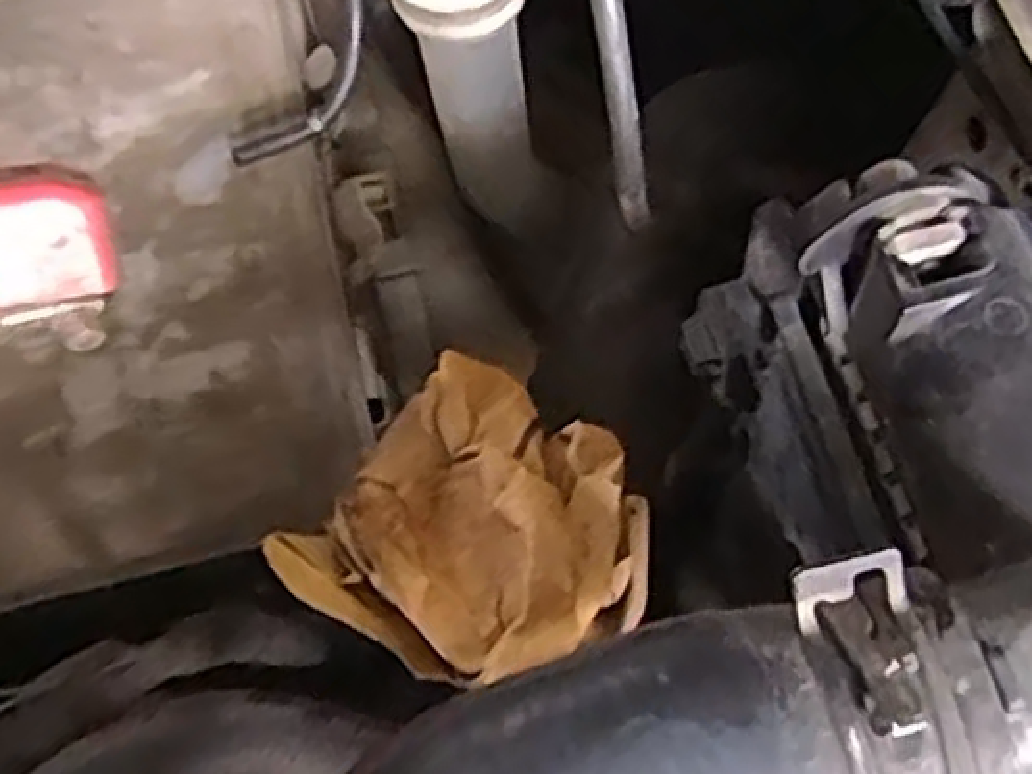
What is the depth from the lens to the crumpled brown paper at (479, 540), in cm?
30.0
